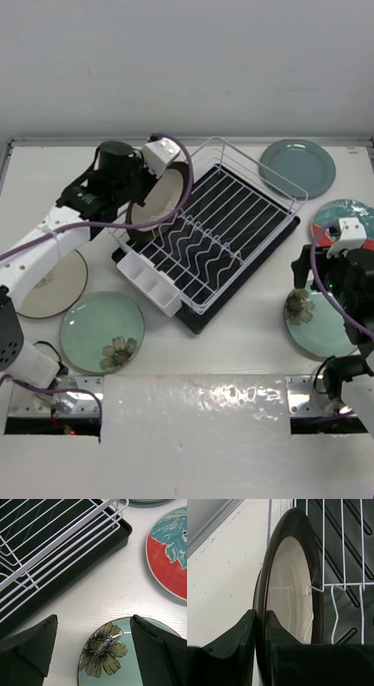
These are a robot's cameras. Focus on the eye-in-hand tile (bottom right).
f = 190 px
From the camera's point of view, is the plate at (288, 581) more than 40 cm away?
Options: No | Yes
No
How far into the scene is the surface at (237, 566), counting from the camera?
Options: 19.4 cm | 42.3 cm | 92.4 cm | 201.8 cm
42.3 cm
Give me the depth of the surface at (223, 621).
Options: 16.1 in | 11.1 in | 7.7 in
16.1 in
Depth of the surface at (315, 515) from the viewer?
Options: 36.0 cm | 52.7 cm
36.0 cm
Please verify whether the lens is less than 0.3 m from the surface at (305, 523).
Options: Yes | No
Yes
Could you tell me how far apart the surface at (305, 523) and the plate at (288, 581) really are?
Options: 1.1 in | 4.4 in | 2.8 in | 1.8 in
2.8 in
